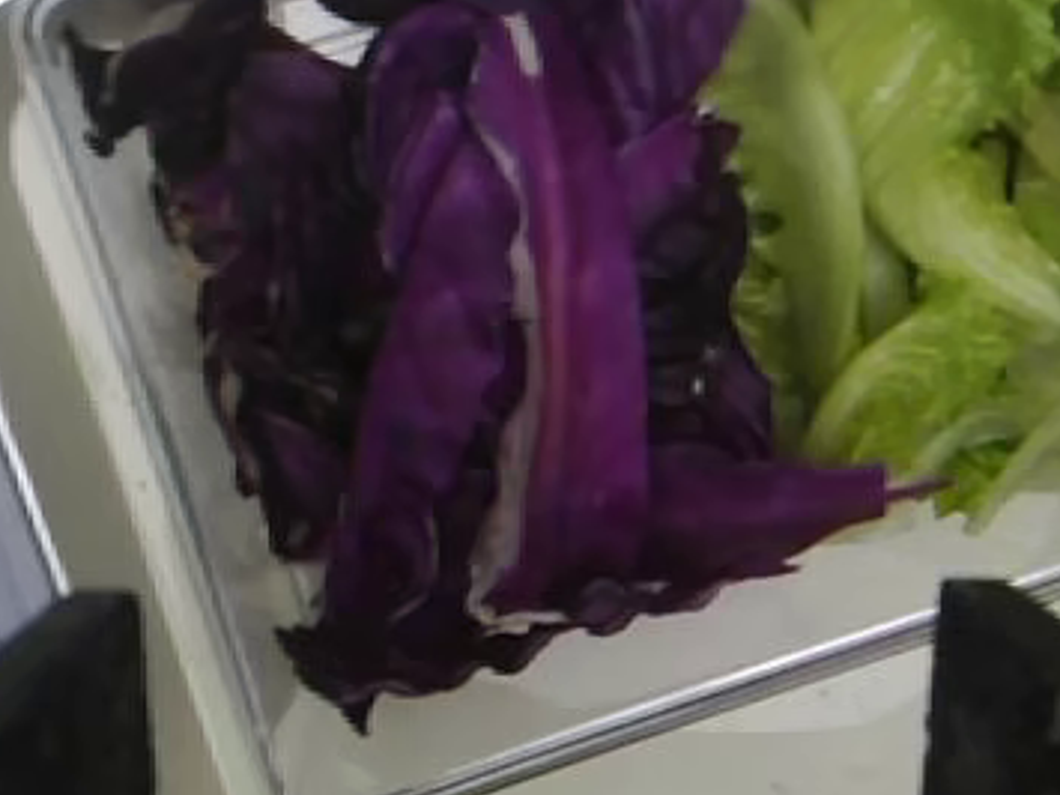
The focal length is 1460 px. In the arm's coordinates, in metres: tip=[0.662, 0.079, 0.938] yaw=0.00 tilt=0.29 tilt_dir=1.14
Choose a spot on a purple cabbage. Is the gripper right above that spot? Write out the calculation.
Purple cabbage: pixel (503, 303)
Going straight down, the gripper lands at: (441, 454)
Offset right in the picture ≈ 0.010 m
Offset up in the picture ≈ 0.024 m
Picture right, in the arm's axes = (cos(yaw), sin(yaw)) = (cos(0.00), sin(0.00)) = (1.000, 0.000)
Picture up, in the arm's axes = (-sin(yaw), cos(yaw)) = (0.000, 1.000)
Move = offset right * picture right + offset up * picture up = 0.010 * (1.000, 0.000) + 0.024 * (0.000, 1.000) = (0.010, 0.024) m
Target = tip + move = (0.662, 0.079) + (0.010, 0.024) = (0.672, 0.103) m
Distance to move = sqrt(0.010^2 + 0.024^2) = 0.026 m
Lined up (within 0.02 m)? 0.026 >= 0.02, so no
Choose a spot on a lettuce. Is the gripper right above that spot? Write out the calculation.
Lettuce: pixel (1007, 153)
Going straight down, the gripper lands at: (441, 454)
Offset right in the picture ≈ 0.094 m
Offset up in the picture ≈ 0.047 m
Picture right, in the arm's axes = (cos(yaw), sin(yaw)) = (cos(0.00), sin(0.00)) = (1.000, 0.000)
Picture up, in the arm's axes = (-sin(yaw), cos(yaw)) = (0.000, 1.000)
Move = offset right * picture right + offset up * picture up = 0.094 * (1.000, 0.000) + 0.047 * (0.000, 1.000) = (0.094, 0.047) m
Target = tip + move = (0.662, 0.079) + (0.094, 0.047) = (0.756, 0.126) m
Distance to move = sqrt(0.094^2 + 0.047^2) = 0.105 m
Lined up (within 0.02 m)? 0.105 >= 0.02, so no
